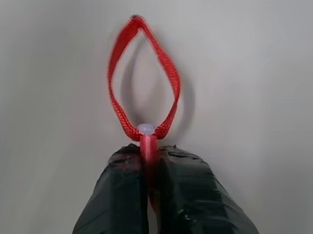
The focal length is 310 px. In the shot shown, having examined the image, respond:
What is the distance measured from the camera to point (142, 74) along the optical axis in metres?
0.12

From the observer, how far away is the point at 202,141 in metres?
0.11

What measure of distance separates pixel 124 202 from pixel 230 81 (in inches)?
2.86

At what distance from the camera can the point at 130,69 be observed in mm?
121

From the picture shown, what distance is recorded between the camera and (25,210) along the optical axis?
0.316 feet

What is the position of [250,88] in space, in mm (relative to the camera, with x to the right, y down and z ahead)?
(34, -11, 121)

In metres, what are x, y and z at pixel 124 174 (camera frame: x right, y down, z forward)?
(-0.008, 0.014, 0.074)

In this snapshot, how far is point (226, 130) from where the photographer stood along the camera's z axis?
112 mm

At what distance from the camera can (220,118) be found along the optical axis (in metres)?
0.11

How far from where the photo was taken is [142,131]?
97mm

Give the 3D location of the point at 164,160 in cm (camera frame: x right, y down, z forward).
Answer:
(0.2, 1.1, 8.2)

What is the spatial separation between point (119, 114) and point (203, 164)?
37 millimetres

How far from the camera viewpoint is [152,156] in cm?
9.0

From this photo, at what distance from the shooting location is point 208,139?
11.0 centimetres
